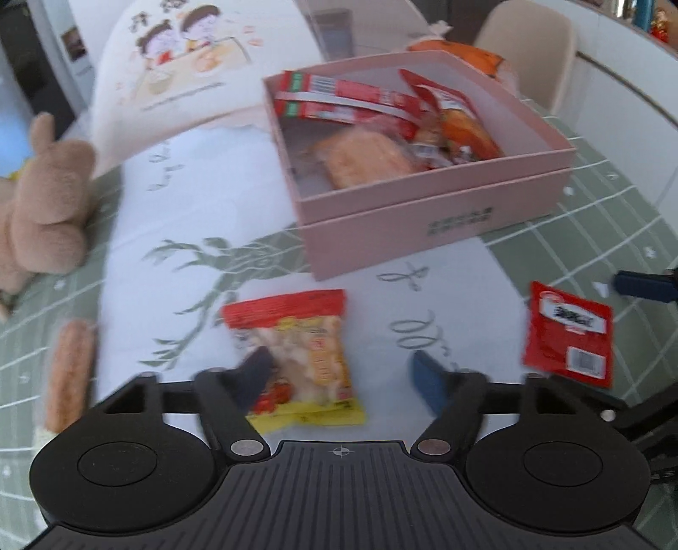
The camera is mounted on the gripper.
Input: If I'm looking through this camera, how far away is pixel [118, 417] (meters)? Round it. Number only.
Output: 0.06
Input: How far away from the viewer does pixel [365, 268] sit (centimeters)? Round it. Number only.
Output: 20
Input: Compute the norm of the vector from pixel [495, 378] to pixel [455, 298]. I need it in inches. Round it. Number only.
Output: 2
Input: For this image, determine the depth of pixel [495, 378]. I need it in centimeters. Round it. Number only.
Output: 16
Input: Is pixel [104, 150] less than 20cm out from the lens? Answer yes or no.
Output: No.
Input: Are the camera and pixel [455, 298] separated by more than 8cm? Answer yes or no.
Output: Yes.
